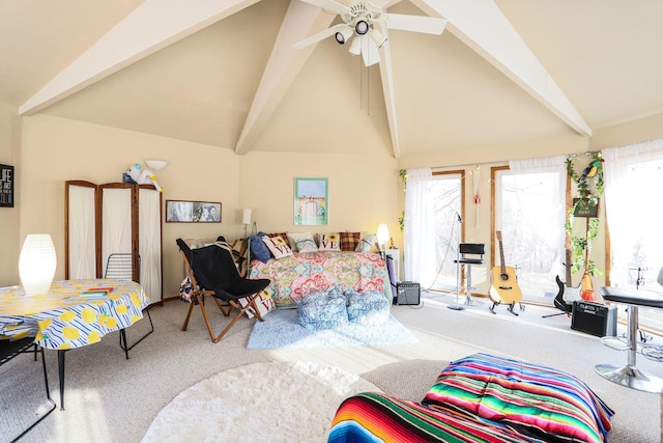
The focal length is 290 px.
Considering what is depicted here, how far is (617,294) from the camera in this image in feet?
7.75

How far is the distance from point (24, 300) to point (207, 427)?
145cm

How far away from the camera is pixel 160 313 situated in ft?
12.4

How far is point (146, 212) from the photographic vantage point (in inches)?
156

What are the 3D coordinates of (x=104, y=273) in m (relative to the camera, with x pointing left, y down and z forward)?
(2.86, 0.65, 3.69)

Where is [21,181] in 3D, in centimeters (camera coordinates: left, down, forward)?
(339, -44, 321)

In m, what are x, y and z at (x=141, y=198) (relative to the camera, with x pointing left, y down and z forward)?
(2.53, -0.30, 3.90)

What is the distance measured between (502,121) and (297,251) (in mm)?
3624

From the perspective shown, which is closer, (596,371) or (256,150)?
(596,371)

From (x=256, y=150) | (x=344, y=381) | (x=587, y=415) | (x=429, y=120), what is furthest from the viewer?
(x=256, y=150)

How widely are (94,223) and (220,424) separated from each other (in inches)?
127

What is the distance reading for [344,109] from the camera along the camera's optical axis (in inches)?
181

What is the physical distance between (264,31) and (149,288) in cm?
356

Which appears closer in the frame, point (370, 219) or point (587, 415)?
point (587, 415)

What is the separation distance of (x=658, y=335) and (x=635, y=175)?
1.80m

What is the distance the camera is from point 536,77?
3.19 meters

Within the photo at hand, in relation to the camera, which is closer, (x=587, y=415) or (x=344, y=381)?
(x=587, y=415)

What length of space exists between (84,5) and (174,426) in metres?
3.23

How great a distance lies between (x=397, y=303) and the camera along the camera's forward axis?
4273 mm

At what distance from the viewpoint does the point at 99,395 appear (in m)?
2.01

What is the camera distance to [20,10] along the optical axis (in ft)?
7.45

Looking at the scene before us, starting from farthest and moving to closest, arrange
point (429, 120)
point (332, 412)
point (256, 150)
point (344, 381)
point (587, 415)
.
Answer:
point (256, 150)
point (429, 120)
point (344, 381)
point (332, 412)
point (587, 415)

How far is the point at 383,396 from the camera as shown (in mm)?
865
